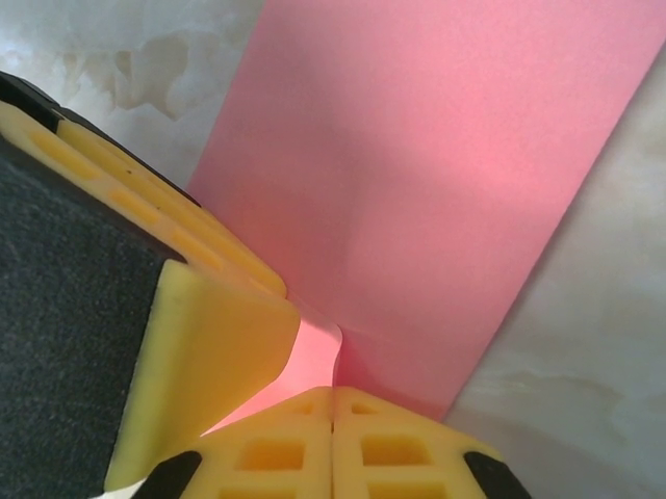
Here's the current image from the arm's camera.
Please tell me the depth of point (51, 40) as seen from the camera. [metres]
Answer:
about 0.172 meters
How far into the scene is point (330, 398), counting from the camera? [metres]
Answer:
about 0.083 meters
Report the depth value at point (164, 450). [metres]
Answer:
about 0.061 meters
farther from camera: point (90, 284) or point (304, 198)?
Answer:
point (304, 198)
How far from the camera would you say point (390, 435) is? [metres]
Answer:
about 0.070 meters
Point (618, 385) closer than 0.05 meters to the lens? Return a boolean.
Answer:
false
